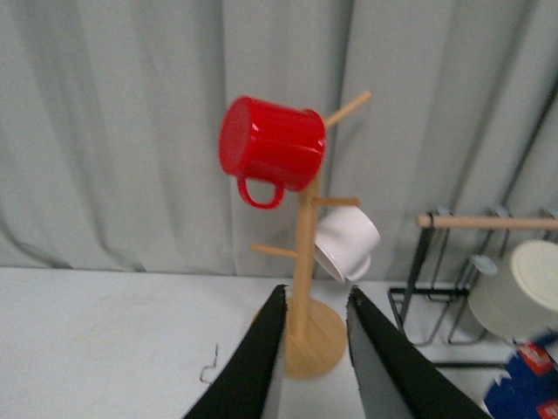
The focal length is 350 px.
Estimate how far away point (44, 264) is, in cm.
55.5
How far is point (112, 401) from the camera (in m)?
0.381
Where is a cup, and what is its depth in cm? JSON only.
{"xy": [272, 143], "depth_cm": 26.7}
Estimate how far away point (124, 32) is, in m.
0.334
